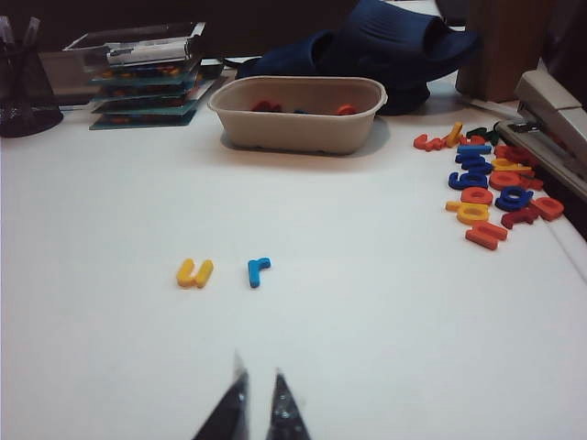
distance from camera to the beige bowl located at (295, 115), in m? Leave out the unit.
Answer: 0.407
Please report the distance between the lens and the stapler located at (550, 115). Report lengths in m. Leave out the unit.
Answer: 0.375
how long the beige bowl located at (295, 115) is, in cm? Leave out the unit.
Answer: 16.4
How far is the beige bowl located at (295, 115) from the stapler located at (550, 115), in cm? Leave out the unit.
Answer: 23.1
